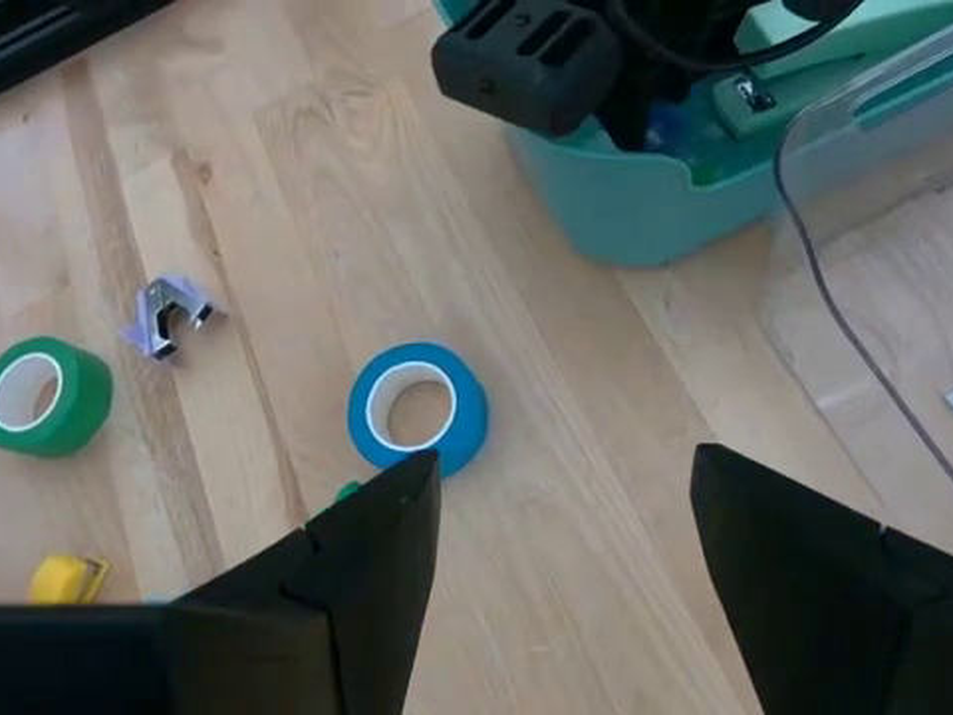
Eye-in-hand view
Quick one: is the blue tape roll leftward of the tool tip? yes
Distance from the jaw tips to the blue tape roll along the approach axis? 18.5 centimetres
